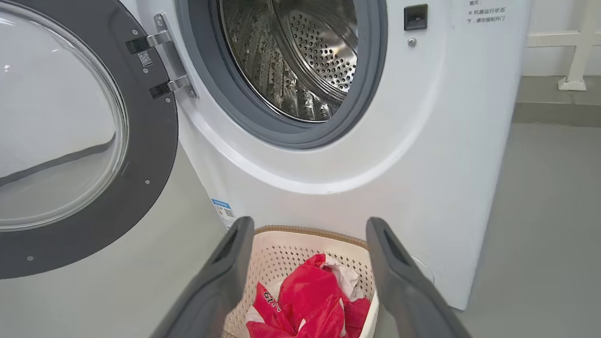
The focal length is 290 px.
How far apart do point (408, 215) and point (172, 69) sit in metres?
0.442

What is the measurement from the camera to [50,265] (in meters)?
0.417

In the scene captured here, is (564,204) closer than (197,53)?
No

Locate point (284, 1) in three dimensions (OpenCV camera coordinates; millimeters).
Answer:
(-36, -376, 646)

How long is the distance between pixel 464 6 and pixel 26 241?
1.967ft

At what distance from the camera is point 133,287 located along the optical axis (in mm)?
672

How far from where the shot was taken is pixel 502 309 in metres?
0.449

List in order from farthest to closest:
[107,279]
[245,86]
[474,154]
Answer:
[107,279] → [245,86] → [474,154]

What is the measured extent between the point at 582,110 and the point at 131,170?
44.60 inches

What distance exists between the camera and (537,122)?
850 millimetres

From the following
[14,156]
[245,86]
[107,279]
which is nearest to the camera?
[14,156]

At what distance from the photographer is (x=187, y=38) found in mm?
451

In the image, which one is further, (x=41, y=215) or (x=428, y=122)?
(x=41, y=215)

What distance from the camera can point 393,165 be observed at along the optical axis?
36.0 cm

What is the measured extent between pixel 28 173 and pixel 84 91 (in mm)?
139

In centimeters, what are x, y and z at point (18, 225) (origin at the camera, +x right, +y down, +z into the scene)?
(-39.5, 7.9, 38.0)

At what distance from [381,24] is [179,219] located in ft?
2.593

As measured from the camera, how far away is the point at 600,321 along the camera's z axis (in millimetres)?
397

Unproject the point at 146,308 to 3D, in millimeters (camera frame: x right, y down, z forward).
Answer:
(-341, 309, 610)

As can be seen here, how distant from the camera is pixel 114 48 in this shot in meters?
0.412

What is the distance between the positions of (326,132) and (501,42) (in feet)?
0.731

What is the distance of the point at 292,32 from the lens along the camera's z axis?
0.681m
